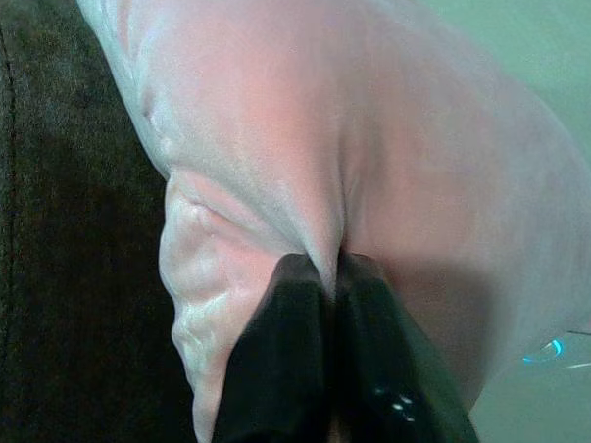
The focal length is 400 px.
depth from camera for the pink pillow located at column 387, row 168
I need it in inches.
4.2 inches
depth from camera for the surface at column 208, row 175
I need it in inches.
4.4 inches
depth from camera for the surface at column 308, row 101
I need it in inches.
3.8 inches
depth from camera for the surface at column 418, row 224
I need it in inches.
4.3 inches
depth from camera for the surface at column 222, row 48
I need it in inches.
4.2 inches
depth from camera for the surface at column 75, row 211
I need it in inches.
6.8 inches
